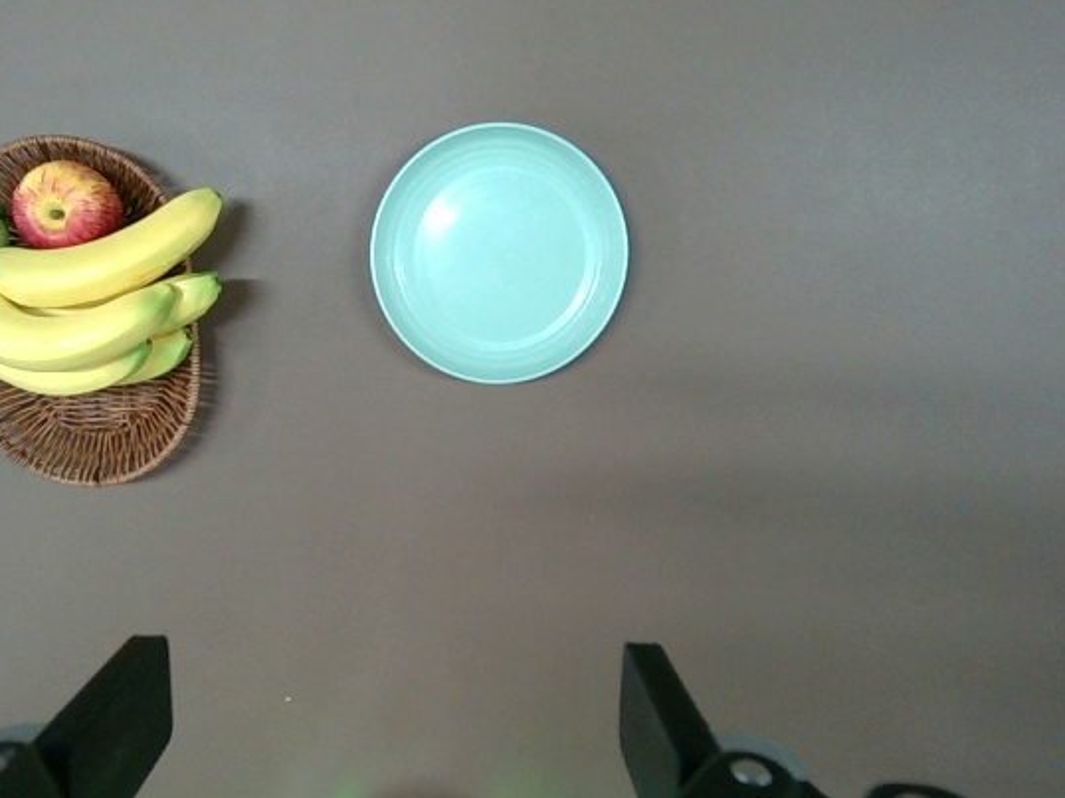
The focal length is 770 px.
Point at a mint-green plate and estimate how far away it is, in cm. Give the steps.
Position in the image: (499, 252)
Opposite edges: (499, 123), (499, 383)
Apparent size = 383 - 123 = 260 px
Actual size ≈ 19.9 cm
Distance from the camera = focal length × actual size / apparent size = 770 × 19.9 / 260 = 58.9 cm
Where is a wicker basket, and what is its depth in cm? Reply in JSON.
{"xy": [84, 432], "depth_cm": 65.4}
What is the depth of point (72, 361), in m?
0.543
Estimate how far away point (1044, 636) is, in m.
0.655
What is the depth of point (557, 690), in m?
0.688
